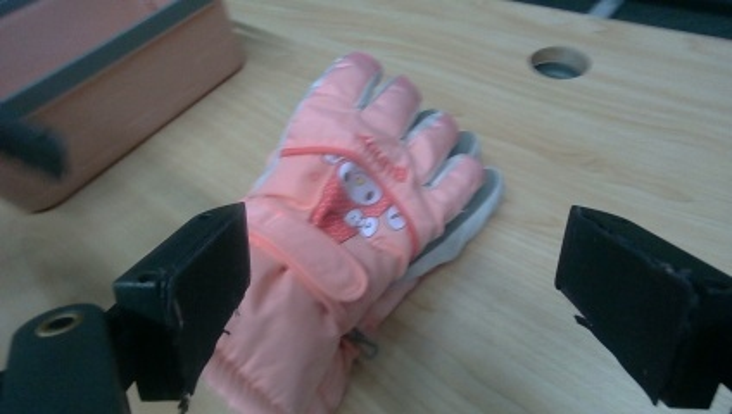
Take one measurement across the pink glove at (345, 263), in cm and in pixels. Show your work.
True span ≈ 9.7 cm
Endpoints: (255, 190), (396, 304)
Span in pixels = √((396 − 255)² + (304 − 190)²) = 181 px
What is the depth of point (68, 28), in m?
0.404
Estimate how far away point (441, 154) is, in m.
0.221
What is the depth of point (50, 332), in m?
0.058
